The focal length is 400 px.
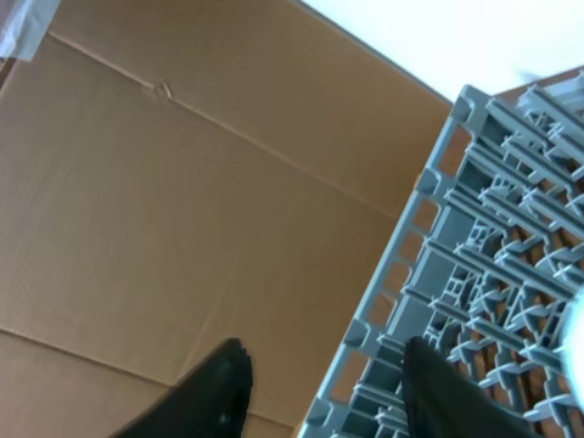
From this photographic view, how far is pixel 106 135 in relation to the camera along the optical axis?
553 millimetres

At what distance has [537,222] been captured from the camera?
1.126 feet

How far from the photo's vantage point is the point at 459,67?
0.541 m

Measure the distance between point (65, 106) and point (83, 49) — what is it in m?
0.080

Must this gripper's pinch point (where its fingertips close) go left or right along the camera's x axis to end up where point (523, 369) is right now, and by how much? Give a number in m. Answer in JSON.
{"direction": "right", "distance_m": 0.185}

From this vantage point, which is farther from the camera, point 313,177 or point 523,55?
point 313,177

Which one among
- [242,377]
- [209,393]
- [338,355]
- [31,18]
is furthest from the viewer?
[31,18]

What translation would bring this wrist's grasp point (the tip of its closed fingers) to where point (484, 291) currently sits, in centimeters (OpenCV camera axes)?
(18.8, 3.9, 28.9)

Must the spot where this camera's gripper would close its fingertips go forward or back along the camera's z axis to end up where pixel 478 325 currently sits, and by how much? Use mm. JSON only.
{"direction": "forward", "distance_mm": 266}

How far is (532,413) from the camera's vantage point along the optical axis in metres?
0.286

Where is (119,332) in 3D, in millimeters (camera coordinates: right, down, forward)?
(-243, 161, 574)

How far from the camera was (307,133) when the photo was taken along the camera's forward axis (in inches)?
24.02

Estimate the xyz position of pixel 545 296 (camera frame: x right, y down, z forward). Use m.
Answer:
(0.220, 0.067, 0.326)

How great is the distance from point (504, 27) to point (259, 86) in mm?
331

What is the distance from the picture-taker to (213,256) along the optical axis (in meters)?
0.593

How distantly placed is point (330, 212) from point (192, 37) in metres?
0.323

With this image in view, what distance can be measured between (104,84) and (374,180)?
41.4 cm

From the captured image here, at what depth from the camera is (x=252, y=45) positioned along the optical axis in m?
0.585

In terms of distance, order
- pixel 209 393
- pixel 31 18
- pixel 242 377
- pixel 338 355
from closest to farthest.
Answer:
1. pixel 209 393
2. pixel 242 377
3. pixel 338 355
4. pixel 31 18

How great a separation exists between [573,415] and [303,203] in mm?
428

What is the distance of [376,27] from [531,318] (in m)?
0.447

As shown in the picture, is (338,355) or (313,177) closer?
(338,355)

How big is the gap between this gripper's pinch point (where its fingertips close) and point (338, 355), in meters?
0.358

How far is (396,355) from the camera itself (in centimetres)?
43.2

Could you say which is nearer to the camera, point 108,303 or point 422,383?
point 422,383

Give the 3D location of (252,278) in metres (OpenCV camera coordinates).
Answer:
(-0.059, 0.090, 0.607)

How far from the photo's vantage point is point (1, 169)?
530 mm
